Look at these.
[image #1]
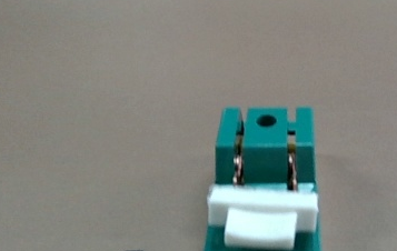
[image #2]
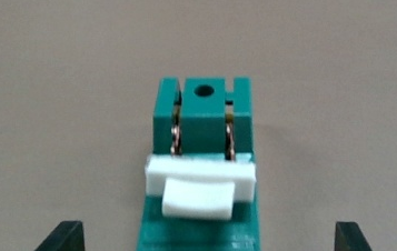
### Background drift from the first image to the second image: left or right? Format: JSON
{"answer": "left"}

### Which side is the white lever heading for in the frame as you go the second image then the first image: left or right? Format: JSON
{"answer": "right"}

